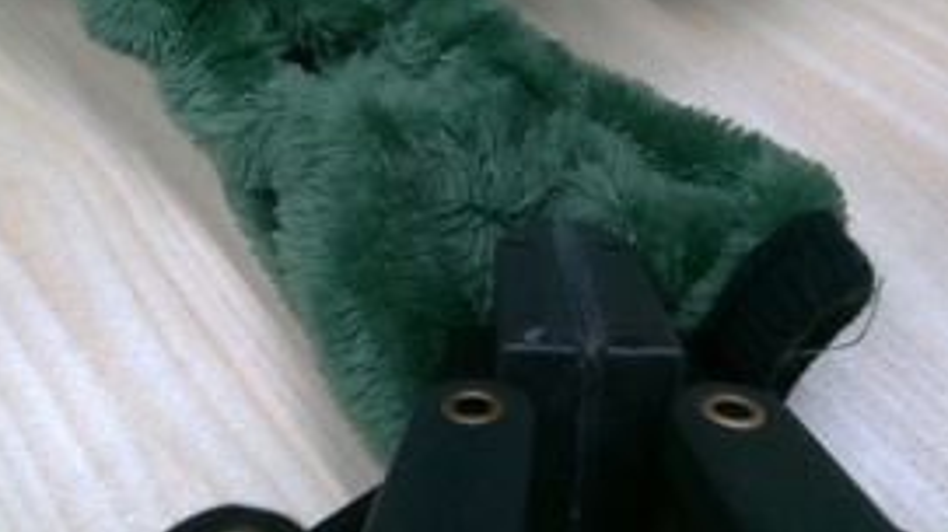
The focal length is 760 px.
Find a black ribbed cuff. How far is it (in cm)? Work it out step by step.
Pixel: (795, 285)
Edge pixels: (736, 273), (820, 352)
Size in the image = √((820 − 736)² + (352 − 273)²) = 115 px
True size ≈ 1.3 cm
Depth = focal length × true size / size in the image = 760 × 1.3 / 115 = 8.6 cm
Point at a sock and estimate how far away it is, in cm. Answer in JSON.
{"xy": [355, 103], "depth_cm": 9.8}
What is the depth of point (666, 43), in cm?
13.5
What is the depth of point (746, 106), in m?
0.129
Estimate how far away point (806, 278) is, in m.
0.083
